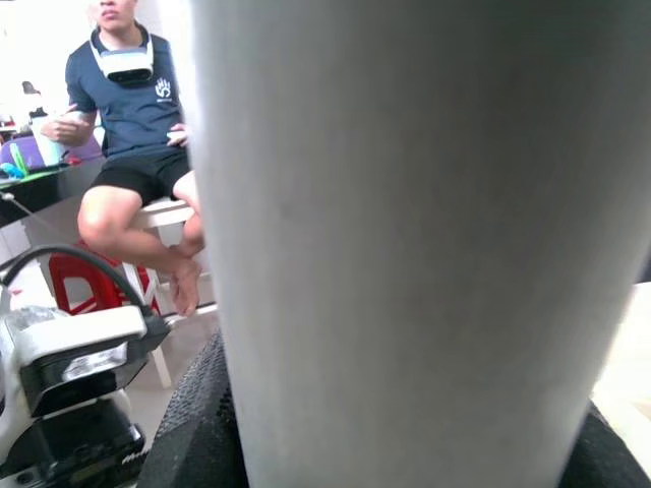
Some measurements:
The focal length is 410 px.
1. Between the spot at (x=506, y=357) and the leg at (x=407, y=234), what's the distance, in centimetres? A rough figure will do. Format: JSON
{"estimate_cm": 2}
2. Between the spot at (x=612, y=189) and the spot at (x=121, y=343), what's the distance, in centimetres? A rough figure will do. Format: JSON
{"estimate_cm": 19}
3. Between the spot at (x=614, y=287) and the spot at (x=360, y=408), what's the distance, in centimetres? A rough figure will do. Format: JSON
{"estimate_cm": 4}
